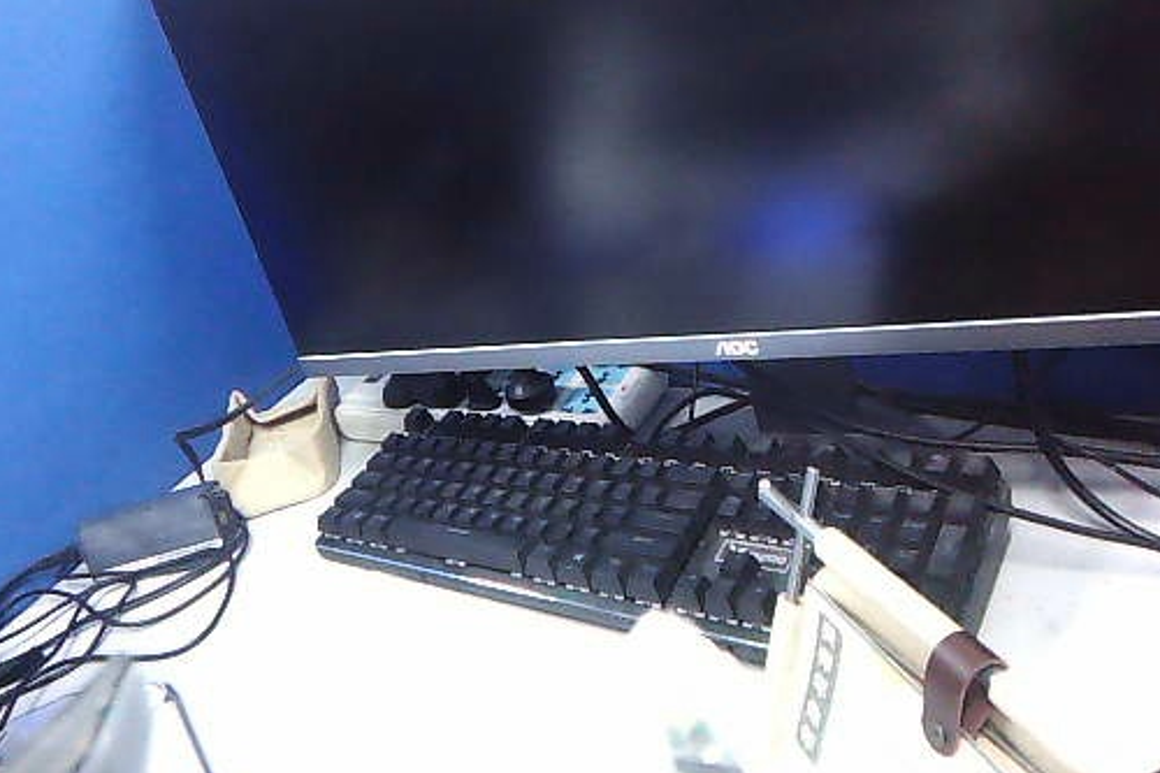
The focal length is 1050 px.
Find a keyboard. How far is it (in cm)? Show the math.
Location: (557, 518)
Edge pixels: (324, 515), (997, 565)
Size in pixels = sqrt((997 - 324)**2 + (565 - 515)**2) = 675 px
True size ~ 43.2 cm
Depth = focal length * true size / size in pixels = 1050 * 43.2 / 675 = 67.2 cm
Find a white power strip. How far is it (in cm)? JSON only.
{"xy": [636, 386], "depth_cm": 77.9}
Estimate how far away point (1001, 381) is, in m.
0.67
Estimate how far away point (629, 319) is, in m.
0.60
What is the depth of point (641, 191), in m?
0.56
